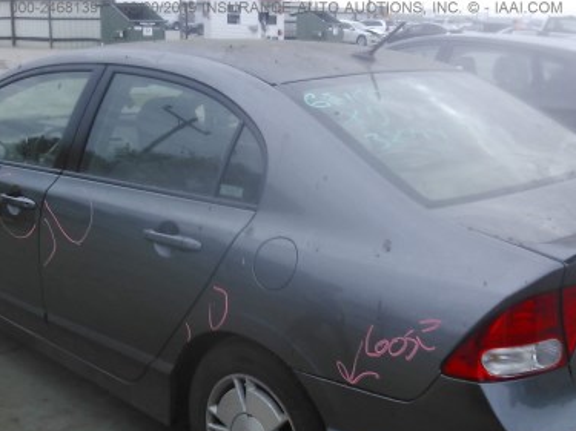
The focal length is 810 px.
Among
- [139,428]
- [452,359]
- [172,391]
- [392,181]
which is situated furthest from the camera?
[139,428]

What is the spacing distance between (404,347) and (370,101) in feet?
3.56

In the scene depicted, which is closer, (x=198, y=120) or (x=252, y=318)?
(x=252, y=318)

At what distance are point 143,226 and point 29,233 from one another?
0.78 m

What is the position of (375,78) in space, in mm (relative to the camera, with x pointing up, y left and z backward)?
(511, -329, -3094)

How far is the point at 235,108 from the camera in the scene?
2766 mm

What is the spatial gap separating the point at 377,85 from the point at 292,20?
2585 cm

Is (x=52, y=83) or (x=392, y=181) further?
(x=52, y=83)

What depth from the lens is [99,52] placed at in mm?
3440

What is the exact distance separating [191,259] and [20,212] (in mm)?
1124

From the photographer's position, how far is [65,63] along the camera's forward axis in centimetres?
352

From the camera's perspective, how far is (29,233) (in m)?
3.38

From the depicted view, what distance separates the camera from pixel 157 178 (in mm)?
2951

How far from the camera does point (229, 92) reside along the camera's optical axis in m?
2.81

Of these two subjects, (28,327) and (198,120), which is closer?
(198,120)

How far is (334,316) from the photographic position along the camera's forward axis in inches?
88.0

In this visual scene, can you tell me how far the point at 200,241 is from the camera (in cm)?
264

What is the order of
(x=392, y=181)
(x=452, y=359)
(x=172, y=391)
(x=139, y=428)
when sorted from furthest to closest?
(x=139, y=428), (x=172, y=391), (x=392, y=181), (x=452, y=359)

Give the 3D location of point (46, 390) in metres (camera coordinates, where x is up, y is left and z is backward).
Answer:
(-0.81, 1.12, -3.72)

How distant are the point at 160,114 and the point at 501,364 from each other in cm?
162

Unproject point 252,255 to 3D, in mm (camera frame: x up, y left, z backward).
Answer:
(-122, 108, -2477)

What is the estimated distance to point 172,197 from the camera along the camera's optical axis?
2.85 meters

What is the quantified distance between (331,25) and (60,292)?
24265mm
